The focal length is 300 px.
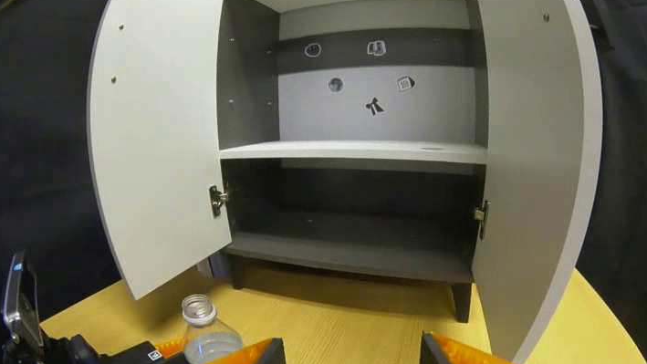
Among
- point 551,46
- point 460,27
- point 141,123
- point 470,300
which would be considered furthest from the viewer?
point 460,27

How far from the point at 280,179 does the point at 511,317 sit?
65.5cm

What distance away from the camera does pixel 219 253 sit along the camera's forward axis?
0.640 meters

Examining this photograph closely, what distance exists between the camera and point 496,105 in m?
0.316

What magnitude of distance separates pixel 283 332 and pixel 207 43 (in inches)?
24.99

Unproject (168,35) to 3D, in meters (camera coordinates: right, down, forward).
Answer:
(-0.257, -0.280, 0.372)

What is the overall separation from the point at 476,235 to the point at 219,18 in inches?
26.27

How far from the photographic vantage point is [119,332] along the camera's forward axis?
44.2 cm

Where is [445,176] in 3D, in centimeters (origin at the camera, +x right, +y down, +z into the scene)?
(28.1, -1.9, 63.3)

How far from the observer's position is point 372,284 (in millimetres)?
627

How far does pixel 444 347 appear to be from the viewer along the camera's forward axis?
0.110 meters

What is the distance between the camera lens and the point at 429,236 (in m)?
0.588

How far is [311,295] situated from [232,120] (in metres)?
0.458

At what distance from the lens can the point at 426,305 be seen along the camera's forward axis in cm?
53.1

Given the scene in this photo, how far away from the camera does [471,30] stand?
0.511 meters

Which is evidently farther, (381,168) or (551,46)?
(381,168)

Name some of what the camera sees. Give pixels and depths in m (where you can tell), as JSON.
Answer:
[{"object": "bottle", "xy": [205, 333]}, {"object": "cabinet shelves", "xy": [354, 150], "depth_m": 0.442}]
